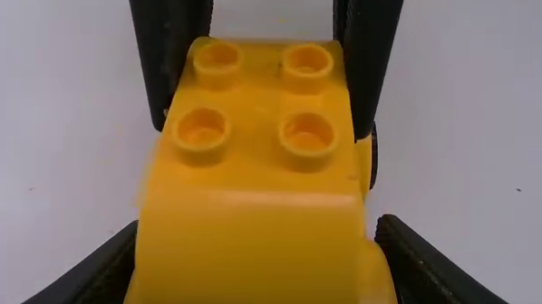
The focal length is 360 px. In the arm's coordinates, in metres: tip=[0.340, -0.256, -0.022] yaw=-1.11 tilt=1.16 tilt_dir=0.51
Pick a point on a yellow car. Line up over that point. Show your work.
Yellow car: at (248, 251)
Where the gripper would land: (262, 238)
Error right in the image ≈ 0.003 m
Error up in the image ≈ -0.017 m
Image right, in the arm's axes = (cos(yaw), sin(yaw)) = (cos(-1.11), sin(-1.11)) = (0.445, -0.896)
Image up, in the arm's axes = (-sin(yaw), cos(yaw)) = (0.896, 0.445)
Move = error right × image right + error up × image up = 0.003 × (0.445, -0.896) + (-0.017) × (0.896, 0.445) = (-0.014, -0.010) m
Goal = tip + move = (0.340, -0.256) + (-0.014, -0.010) = (0.326, -0.266) m
Length of the move = √((-0.014)² + (-0.010)²) = 0.017 m
Already lined up (within 0.02 m)? 0.017 < 0.02, so yes
